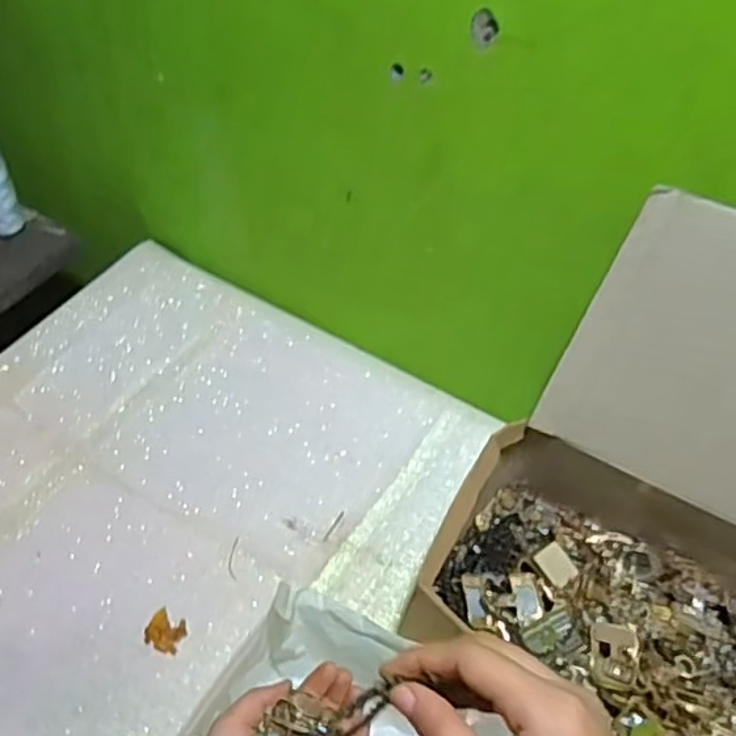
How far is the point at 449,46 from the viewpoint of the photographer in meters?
0.61

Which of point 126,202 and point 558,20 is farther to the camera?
point 126,202

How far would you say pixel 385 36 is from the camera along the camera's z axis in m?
0.63

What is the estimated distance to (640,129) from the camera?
22.56 inches

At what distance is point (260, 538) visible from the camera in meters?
0.66

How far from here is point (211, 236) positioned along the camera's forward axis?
0.87 m

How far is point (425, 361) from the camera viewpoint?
0.80m

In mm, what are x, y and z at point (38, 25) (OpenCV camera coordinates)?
(-352, -351, 814)

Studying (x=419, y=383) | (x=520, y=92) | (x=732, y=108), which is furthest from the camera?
(x=419, y=383)

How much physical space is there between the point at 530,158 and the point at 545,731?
451mm

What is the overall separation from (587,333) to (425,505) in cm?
20.4

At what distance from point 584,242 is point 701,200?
0.08 m

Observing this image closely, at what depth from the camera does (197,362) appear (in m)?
0.79

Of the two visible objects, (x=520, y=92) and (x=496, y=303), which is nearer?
(x=520, y=92)

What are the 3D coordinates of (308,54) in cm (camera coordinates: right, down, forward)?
(-5.7, -24.6, 67.0)

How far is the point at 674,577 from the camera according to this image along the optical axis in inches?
25.80

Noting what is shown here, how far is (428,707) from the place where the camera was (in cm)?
29.4

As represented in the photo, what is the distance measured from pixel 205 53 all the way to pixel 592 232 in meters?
0.38

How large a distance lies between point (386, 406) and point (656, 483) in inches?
10.35

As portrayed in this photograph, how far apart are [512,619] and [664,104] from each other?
36.1 cm

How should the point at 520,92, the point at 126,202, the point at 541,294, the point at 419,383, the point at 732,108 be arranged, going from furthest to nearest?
the point at 126,202, the point at 419,383, the point at 541,294, the point at 520,92, the point at 732,108

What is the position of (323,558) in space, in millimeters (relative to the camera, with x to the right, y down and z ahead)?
(-42, 174, 656)

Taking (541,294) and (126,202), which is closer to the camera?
(541,294)
